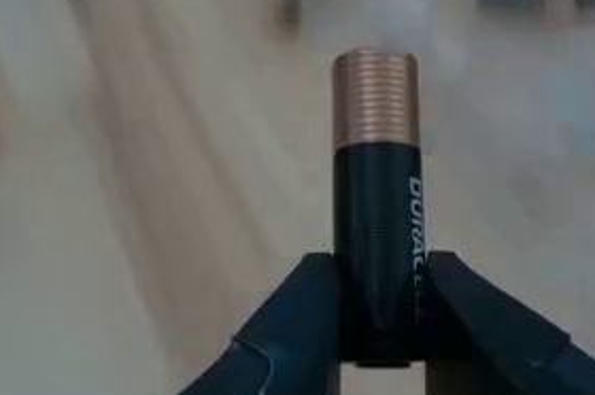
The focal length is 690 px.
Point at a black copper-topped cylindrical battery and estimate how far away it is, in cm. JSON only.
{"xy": [379, 177], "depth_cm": 10.2}
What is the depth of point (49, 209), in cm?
29.2
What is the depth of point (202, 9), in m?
0.355
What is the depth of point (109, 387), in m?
0.248
